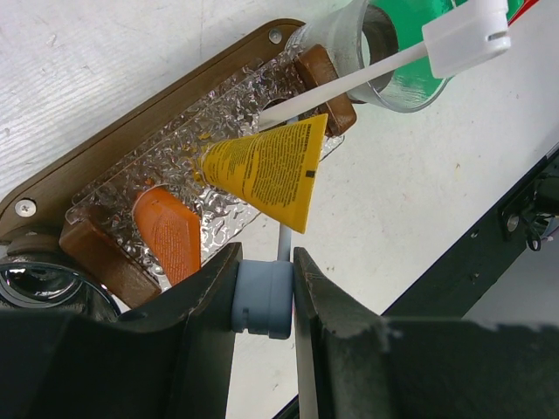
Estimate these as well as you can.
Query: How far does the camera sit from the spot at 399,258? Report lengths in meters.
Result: 0.450
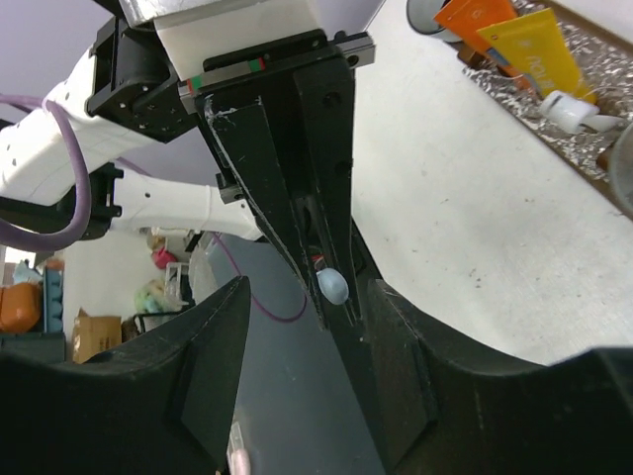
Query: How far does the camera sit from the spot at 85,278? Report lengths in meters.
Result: 2.291
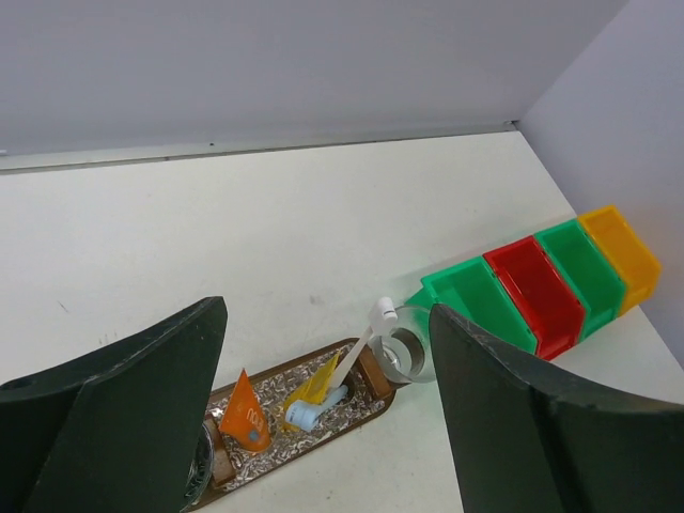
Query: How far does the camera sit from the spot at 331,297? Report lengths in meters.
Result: 0.584
